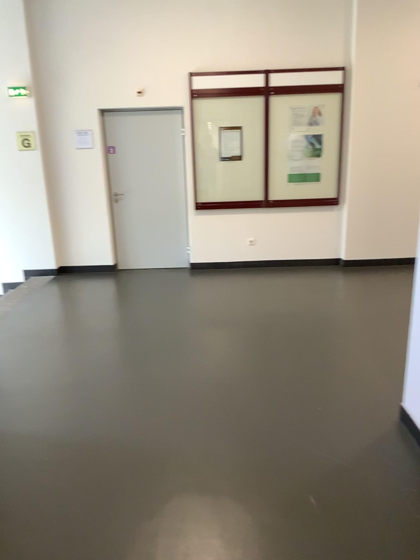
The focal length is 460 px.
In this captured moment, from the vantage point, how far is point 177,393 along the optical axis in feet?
9.86

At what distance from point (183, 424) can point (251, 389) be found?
57 centimetres

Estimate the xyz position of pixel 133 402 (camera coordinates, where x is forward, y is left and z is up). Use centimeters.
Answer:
(291, 48, -81)

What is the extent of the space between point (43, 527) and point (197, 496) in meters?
0.67

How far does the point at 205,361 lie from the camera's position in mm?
3467

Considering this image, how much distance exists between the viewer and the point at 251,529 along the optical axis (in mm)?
1943

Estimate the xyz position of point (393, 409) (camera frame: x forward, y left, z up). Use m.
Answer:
(2.78, -1.11, -0.81)

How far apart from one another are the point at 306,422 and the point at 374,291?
262 centimetres

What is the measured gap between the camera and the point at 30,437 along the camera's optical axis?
2.60 m

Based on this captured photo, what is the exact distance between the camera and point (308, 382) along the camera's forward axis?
10.2ft

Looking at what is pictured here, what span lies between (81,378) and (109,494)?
1.21 metres

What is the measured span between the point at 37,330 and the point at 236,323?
1787 mm

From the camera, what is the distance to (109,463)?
2355 millimetres

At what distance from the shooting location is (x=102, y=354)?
3.62m

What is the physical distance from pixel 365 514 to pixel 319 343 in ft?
5.88

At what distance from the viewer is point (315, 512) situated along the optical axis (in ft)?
6.61

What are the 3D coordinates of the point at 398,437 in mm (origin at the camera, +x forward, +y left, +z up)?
(2500, -1020, -883)

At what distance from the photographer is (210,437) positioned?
100 inches
